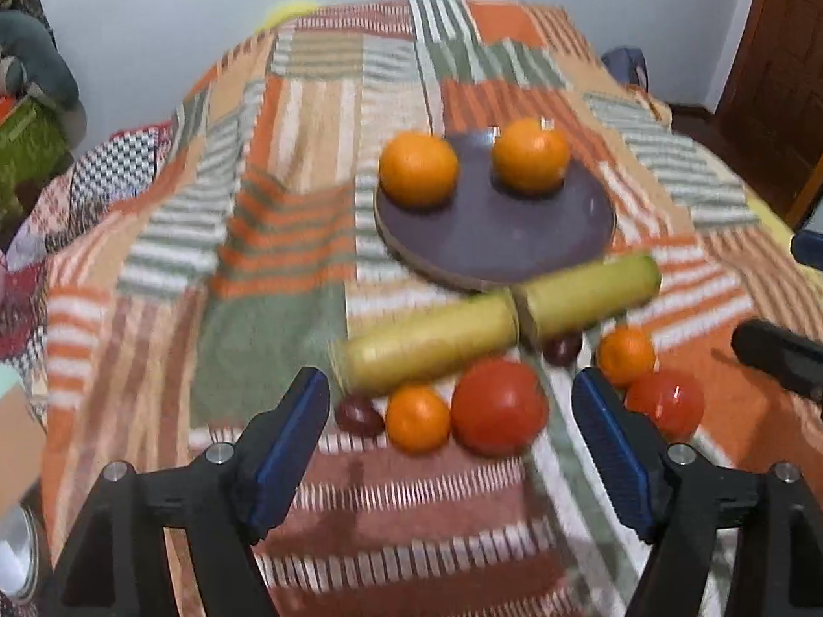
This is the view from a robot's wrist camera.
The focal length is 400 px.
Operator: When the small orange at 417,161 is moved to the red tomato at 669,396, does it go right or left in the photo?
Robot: right
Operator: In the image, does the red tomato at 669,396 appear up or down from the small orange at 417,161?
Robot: down
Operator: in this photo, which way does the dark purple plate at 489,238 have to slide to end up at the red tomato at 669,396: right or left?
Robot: right
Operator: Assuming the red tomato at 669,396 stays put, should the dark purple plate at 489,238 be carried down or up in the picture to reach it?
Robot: down
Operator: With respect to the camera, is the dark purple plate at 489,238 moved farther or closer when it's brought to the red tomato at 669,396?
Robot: closer
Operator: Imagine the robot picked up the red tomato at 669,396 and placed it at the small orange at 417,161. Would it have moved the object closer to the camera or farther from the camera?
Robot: farther
